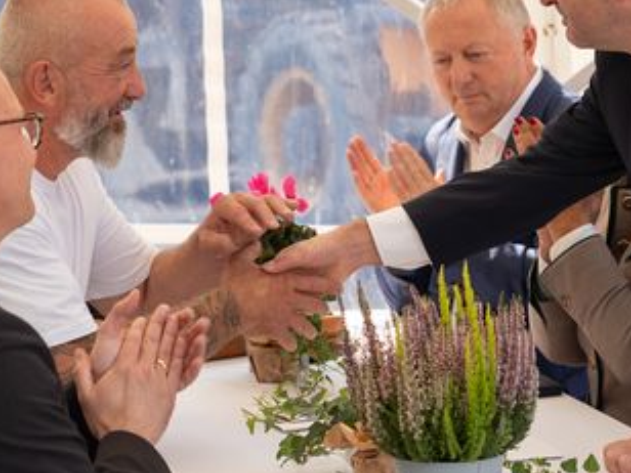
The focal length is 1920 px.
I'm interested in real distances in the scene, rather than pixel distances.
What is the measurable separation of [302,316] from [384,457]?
3.21 ft

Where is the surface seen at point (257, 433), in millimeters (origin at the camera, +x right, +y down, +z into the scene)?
(-96, 326, 3195)

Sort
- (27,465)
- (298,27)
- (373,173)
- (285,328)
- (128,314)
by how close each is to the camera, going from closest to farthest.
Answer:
1. (27,465)
2. (128,314)
3. (285,328)
4. (373,173)
5. (298,27)

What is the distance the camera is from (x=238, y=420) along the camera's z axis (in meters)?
3.31

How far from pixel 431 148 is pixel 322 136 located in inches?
70.9

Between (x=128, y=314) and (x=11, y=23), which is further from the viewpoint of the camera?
(x=11, y=23)

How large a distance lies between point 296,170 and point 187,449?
3686 millimetres

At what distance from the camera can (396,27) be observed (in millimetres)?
6607

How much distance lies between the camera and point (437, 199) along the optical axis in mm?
3540

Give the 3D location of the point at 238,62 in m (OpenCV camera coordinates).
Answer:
(-0.26, -0.60, 6.64)

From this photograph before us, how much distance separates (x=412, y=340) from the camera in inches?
89.9

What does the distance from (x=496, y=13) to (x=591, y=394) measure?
1275mm

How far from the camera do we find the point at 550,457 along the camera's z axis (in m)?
2.87

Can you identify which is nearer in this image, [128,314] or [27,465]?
[27,465]

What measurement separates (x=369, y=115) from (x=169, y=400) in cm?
423

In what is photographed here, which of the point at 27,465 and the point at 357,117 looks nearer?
the point at 27,465

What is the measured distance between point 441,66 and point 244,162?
218 centimetres

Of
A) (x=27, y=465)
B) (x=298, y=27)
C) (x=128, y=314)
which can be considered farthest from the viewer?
(x=298, y=27)

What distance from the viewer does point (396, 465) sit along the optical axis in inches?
91.3

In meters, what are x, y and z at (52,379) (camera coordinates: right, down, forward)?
(-0.30, 0.16, 2.22)

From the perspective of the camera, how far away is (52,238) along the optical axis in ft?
11.8

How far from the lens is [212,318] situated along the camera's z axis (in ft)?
11.7

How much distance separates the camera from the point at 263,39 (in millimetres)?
6630
